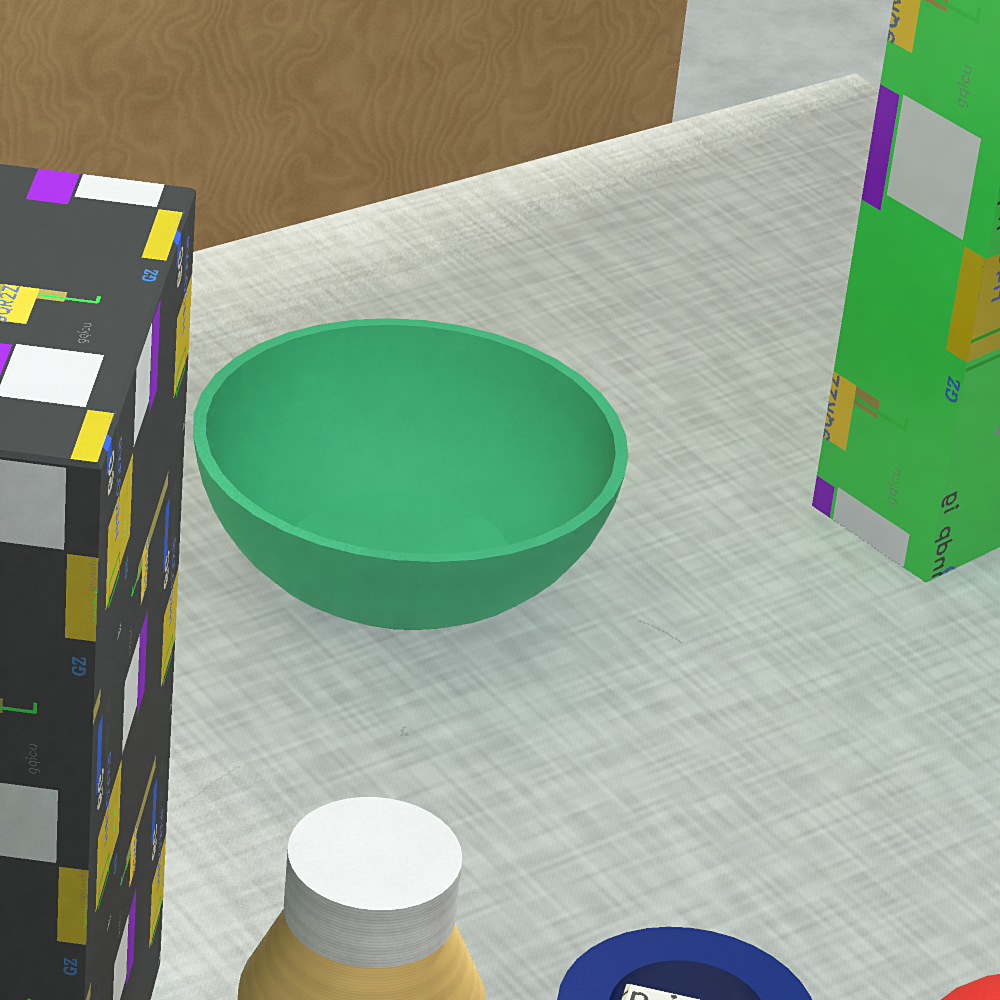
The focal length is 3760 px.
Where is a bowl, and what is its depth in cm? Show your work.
Location: (407, 468)
Opposite edges: (200, 474), (624, 474)
Size in the image = 624 - 200 = 424 px
Actual size ~ 9.8 cm
Distance = focal length * actual size / size in the image = 3760 * 9.8 / 424 = 86.9 cm
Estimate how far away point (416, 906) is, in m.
0.635
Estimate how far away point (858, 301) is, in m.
0.897
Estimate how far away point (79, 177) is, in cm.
67.0
